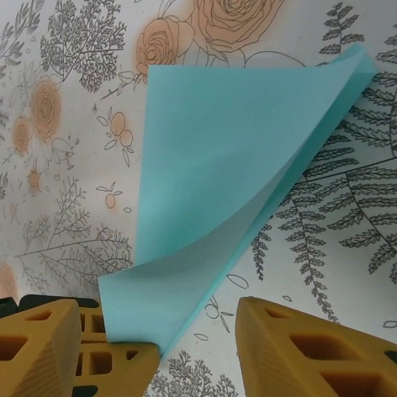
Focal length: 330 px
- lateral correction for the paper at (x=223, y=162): right
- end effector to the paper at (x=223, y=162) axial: 5 cm
